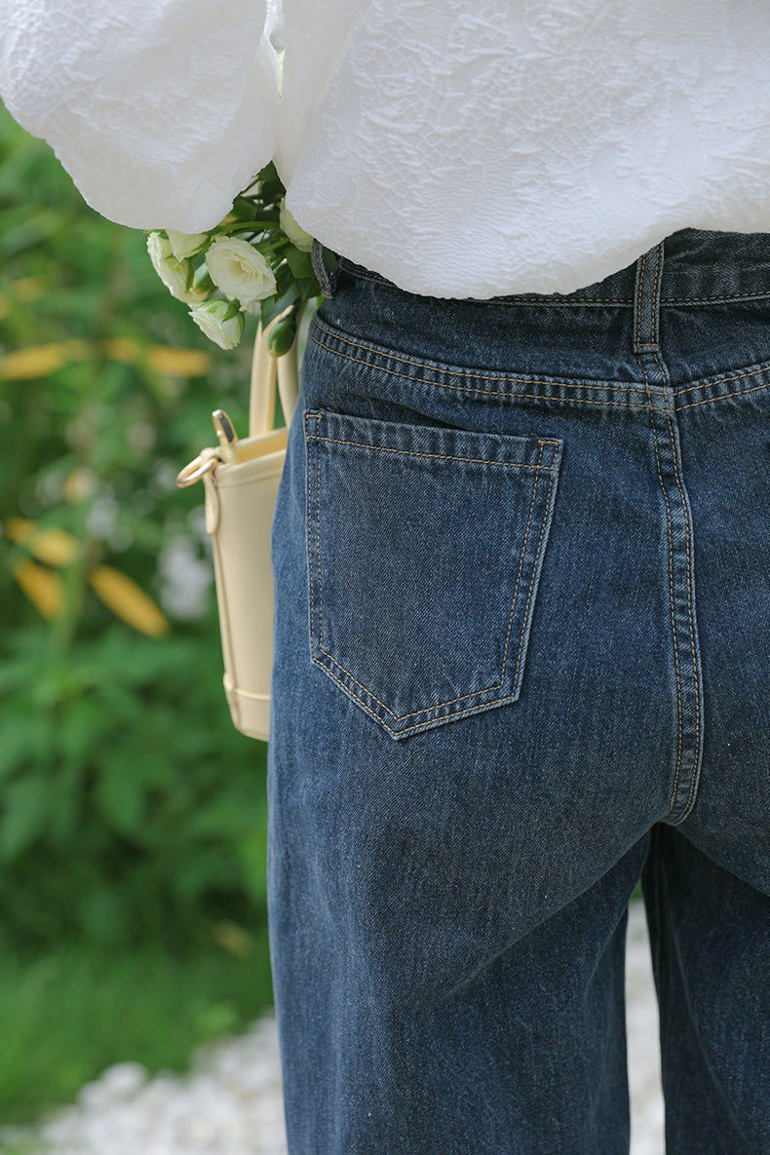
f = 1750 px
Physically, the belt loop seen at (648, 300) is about 5 centimetres in length.
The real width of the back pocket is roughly 14 centimetres.
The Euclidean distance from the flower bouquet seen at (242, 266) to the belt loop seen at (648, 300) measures 22 centimetres.
